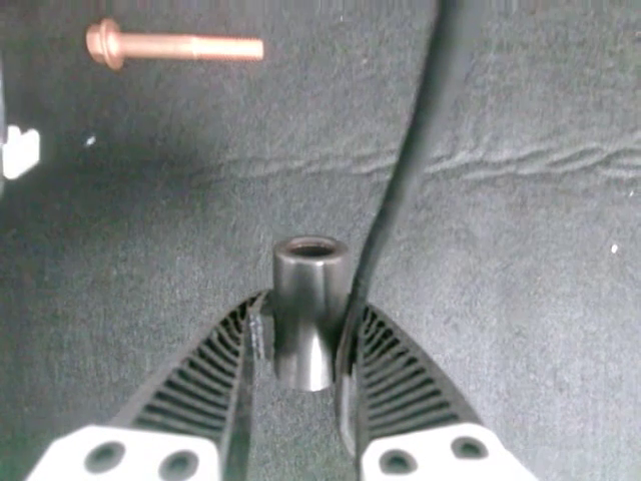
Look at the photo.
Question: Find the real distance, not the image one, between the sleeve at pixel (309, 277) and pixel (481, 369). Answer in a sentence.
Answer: A straight line from the sleeve at pixel (309, 277) to pixel (481, 369) would be 15.6 centimeters long.

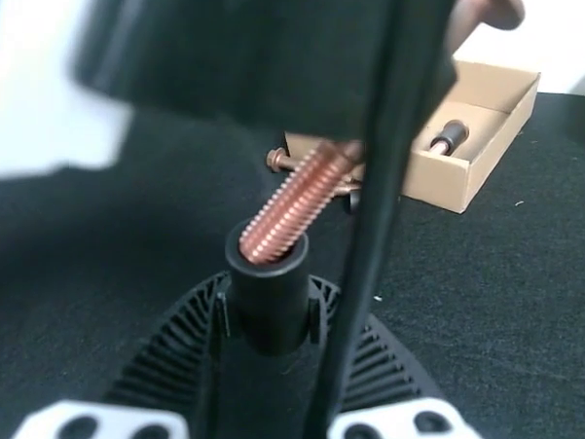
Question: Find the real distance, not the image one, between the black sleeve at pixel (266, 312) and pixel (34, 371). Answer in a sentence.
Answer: A straight line from the black sleeve at pixel (266, 312) to pixel (34, 371) would be 19.8 centimeters long.

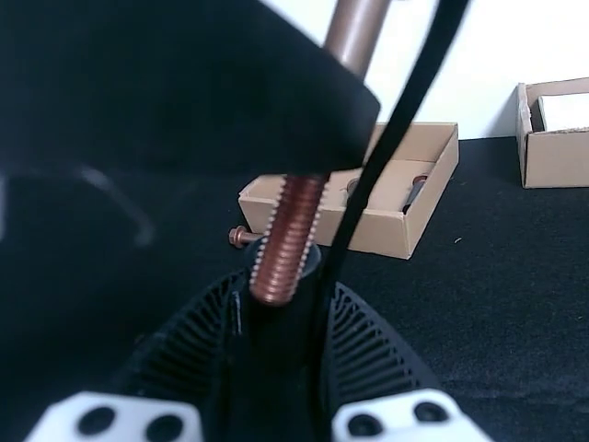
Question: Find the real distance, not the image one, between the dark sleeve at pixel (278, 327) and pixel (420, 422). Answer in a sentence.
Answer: A straight line from the dark sleeve at pixel (278, 327) to pixel (420, 422) would be 4.2 centimeters long.

